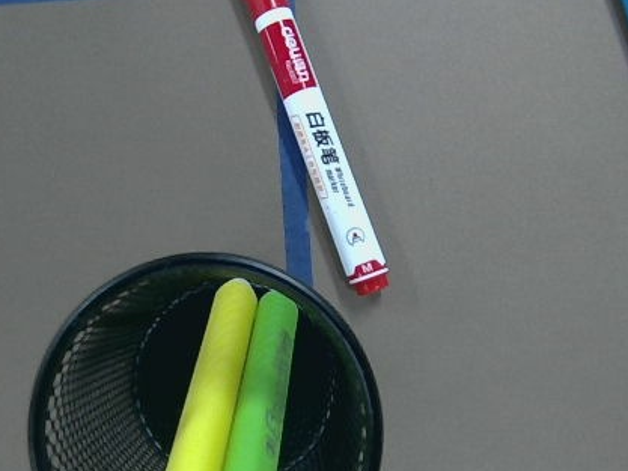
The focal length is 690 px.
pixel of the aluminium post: no aluminium post in view
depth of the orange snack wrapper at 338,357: not visible
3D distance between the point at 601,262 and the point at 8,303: 23 centimeters
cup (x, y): 60,458
